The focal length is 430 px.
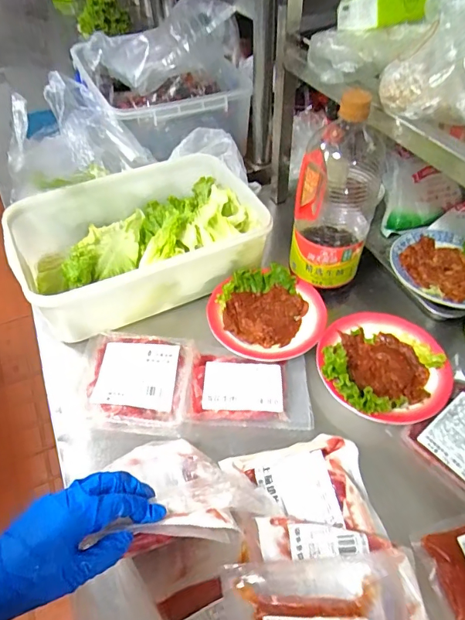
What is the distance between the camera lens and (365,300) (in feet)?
2.261

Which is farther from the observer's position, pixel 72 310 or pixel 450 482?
pixel 72 310

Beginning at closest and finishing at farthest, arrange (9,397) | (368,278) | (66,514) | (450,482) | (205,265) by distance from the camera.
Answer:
(66,514)
(450,482)
(205,265)
(368,278)
(9,397)

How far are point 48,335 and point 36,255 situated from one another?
18.1 centimetres

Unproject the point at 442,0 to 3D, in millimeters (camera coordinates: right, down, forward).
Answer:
(248, -364, 512)

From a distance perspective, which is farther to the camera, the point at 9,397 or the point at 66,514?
the point at 9,397

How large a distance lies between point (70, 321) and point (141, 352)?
3.95 inches

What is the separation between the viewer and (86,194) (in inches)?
26.65

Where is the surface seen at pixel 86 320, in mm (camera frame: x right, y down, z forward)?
(-192, 14, 574)

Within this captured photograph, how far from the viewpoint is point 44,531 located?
32.5 centimetres

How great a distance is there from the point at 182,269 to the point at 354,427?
11.82 inches

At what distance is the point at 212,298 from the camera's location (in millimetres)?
634

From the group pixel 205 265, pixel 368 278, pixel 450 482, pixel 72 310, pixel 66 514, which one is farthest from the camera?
pixel 368 278

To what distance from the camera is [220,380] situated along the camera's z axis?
0.560 metres

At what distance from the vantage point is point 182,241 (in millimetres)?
672

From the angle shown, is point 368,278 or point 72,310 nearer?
point 72,310

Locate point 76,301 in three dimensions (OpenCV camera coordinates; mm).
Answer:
(-193, -11, 535)

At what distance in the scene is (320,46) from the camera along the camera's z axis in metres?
0.555

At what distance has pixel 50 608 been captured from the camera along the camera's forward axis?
3.239 ft

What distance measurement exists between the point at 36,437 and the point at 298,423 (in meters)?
1.117

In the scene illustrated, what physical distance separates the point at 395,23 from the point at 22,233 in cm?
60.4

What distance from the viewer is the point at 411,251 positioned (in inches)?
26.02

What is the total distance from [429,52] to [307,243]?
0.850 feet
